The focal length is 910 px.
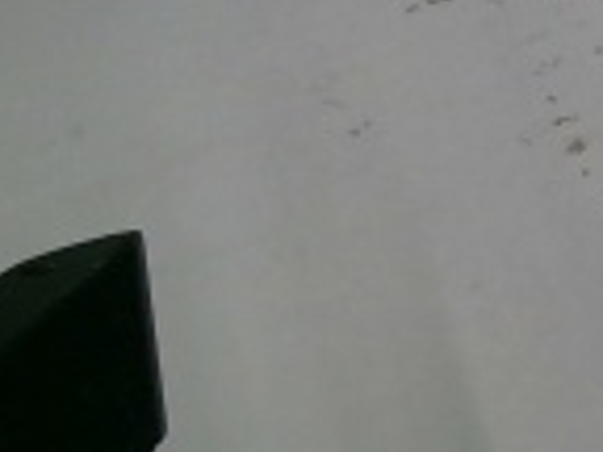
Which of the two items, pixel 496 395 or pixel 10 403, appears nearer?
pixel 10 403

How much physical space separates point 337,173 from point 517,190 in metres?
0.055

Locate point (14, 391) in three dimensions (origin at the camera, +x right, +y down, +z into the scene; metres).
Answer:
(-0.022, 0.013, 0.078)

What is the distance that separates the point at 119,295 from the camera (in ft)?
0.306

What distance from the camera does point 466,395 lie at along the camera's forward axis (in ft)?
0.802

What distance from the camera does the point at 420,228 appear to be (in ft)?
0.887

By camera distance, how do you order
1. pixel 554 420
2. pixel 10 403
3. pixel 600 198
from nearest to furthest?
pixel 10 403 < pixel 554 420 < pixel 600 198

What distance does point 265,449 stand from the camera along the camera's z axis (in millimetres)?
248

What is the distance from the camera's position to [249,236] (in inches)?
10.95

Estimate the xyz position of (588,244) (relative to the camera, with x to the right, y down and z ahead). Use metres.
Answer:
(0.084, 0.006, 0.258)

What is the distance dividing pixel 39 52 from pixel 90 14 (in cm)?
2.1

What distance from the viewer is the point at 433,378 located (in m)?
0.248

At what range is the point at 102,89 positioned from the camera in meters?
0.311

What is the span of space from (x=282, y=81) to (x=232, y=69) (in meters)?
0.017

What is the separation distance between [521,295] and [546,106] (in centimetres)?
6.6

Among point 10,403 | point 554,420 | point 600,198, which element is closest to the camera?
point 10,403

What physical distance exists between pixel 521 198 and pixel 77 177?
134 mm

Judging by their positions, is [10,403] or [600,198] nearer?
[10,403]

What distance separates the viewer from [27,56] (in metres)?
0.321

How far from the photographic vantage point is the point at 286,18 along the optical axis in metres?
0.314

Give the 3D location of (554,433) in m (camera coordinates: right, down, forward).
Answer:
(0.067, 0.055, 0.235)
